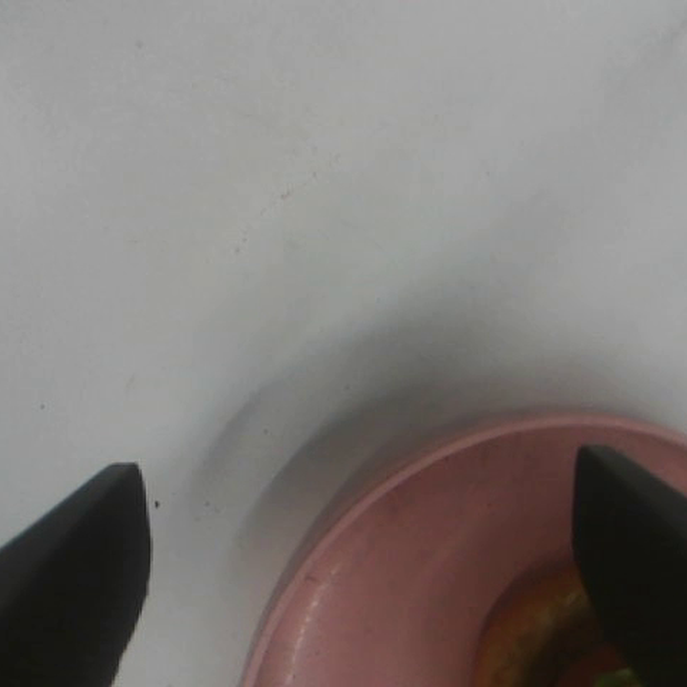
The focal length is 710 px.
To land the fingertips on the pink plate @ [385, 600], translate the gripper 0.5 inches to the right, 4.0 inches down and 3.5 inches forward.
